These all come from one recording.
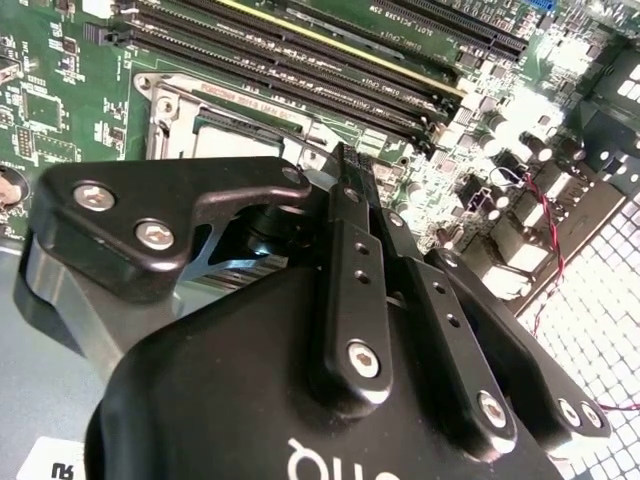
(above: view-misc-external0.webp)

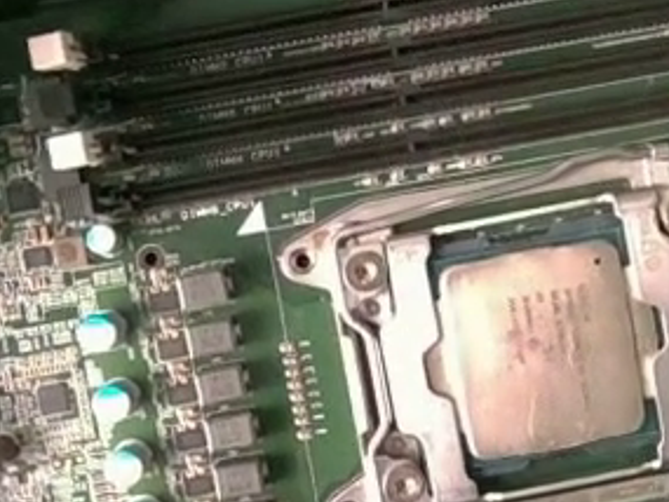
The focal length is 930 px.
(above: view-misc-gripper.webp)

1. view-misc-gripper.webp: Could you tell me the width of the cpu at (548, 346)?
about 42 millimeters
